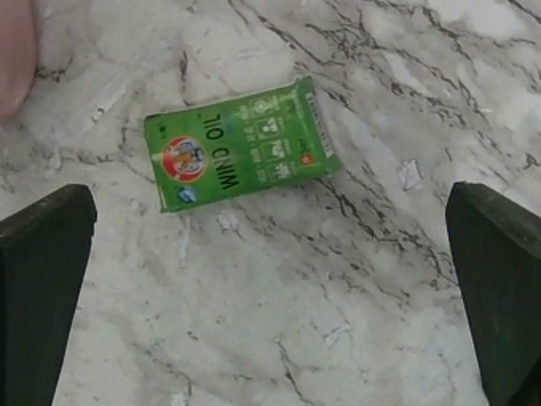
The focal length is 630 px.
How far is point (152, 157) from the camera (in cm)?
20.8
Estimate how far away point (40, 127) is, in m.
0.229
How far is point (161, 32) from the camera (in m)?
0.224
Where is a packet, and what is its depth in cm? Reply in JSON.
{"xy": [251, 144], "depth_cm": 20.5}
